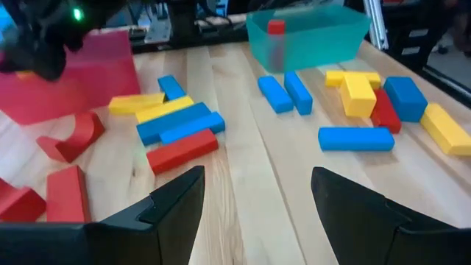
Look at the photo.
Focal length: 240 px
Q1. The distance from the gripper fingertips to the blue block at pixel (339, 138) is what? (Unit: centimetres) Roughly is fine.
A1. Looks like 18 cm.

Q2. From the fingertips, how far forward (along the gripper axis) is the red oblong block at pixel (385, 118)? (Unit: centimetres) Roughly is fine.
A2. Approx. 17 cm.

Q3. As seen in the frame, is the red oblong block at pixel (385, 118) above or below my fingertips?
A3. The red oblong block at pixel (385, 118) appears above the fingertips in the frame.

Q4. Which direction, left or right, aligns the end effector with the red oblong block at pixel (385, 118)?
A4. Right for the red oblong block at pixel (385, 118).

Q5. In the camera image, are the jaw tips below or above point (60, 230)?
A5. In the camera image, the jaw tips are above point (60, 230).

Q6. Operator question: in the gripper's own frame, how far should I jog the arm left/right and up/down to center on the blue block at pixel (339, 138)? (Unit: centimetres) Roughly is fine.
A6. The in-plane displacement from the gripper axis to the blue block at pixel (339, 138) amounts to 10 cm to the right and 4 cm down.

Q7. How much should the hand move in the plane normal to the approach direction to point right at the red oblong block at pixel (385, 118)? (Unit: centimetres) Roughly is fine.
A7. You'd move 16 cm to the right and 2 cm down.

